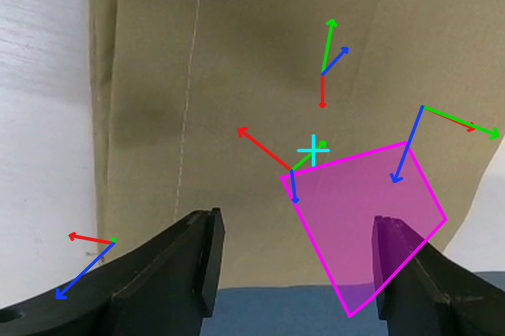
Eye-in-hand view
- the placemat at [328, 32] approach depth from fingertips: 5 cm.
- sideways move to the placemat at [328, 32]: Right: 1 cm.
